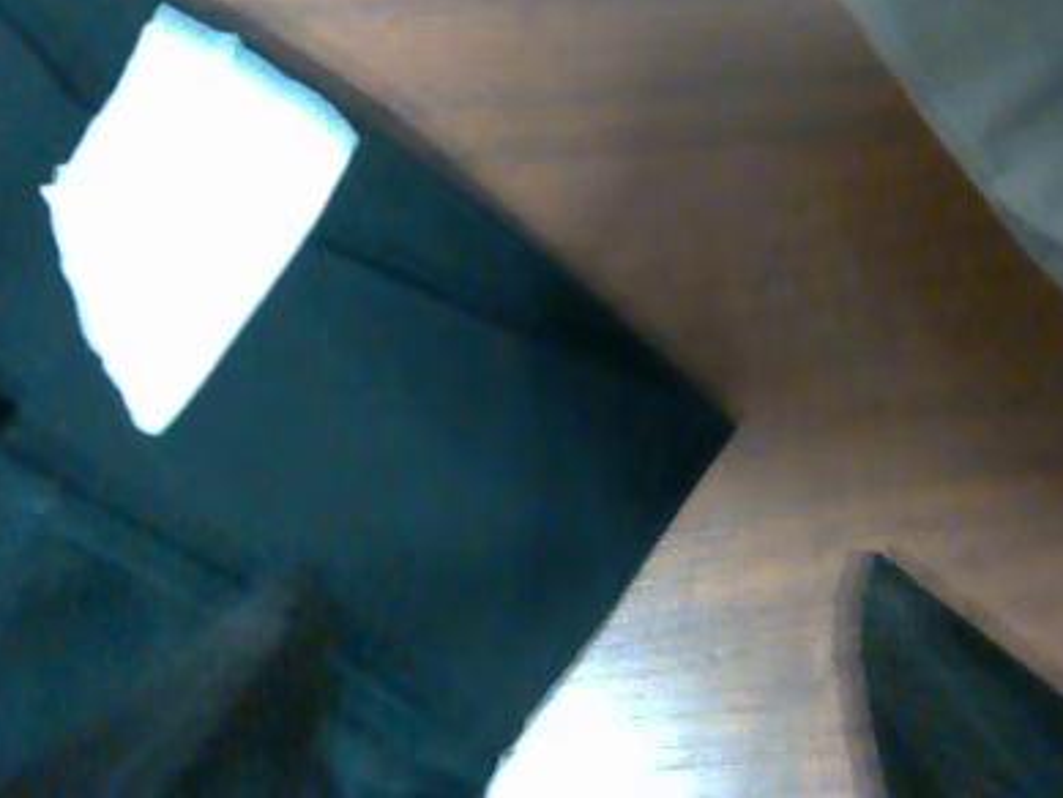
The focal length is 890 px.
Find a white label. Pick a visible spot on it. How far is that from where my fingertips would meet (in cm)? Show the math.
Where the fingertips would meet: at (580, 628), depth ≈ 9.5 cm
White label: at (187, 195), depth ≈ 15.9 cm
Forward = object depth − fingertip depth = 15.9 − 9.5 = 6.4 cm
Right of the fingertips ≈ -7.1 cm
Down from the fingertips ≈ -5.4 cm
Distance = √(forward² + right² + down²) = √(6.4² + (-7.1)² + (-5.4)²) = 11.0 cm
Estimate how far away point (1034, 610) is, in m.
0.142
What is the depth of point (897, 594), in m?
0.081
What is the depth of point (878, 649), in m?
0.082
